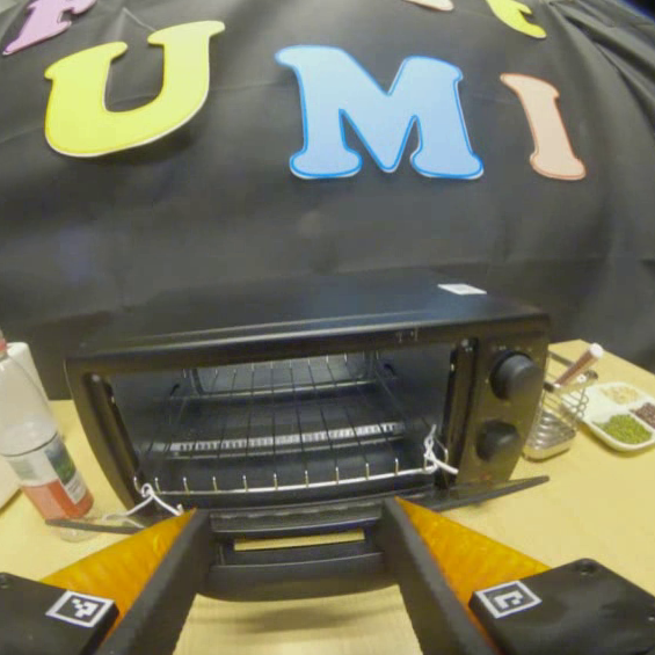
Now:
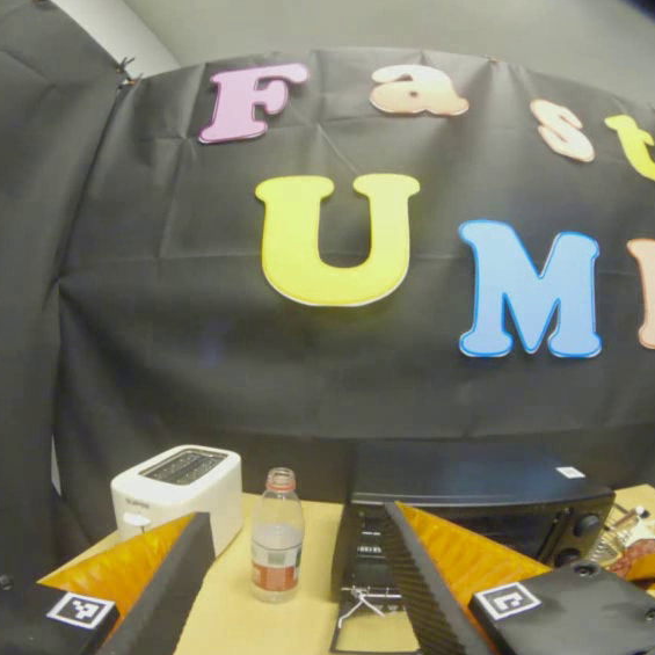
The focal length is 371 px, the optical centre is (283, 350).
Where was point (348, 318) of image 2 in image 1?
[147, 163]
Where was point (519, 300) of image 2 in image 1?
[363, 117]
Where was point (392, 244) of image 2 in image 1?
[188, 77]
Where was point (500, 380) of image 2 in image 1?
[354, 206]
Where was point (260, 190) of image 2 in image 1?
[49, 71]
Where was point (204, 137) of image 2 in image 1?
[8, 50]
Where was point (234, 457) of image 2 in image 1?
[12, 349]
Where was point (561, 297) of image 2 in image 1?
[419, 114]
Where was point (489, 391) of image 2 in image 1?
[342, 219]
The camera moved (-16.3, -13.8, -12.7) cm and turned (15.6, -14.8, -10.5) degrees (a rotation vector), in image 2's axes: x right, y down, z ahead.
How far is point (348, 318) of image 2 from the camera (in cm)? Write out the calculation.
Match in image 1: (147, 163)
Lens distortion: too large to triangulate
Estimated depth ≈ 72.9 cm
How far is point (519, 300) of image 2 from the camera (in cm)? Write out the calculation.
Match in image 1: (363, 117)
Lens distortion: too large to triangulate
Estimated depth ≈ 66.2 cm
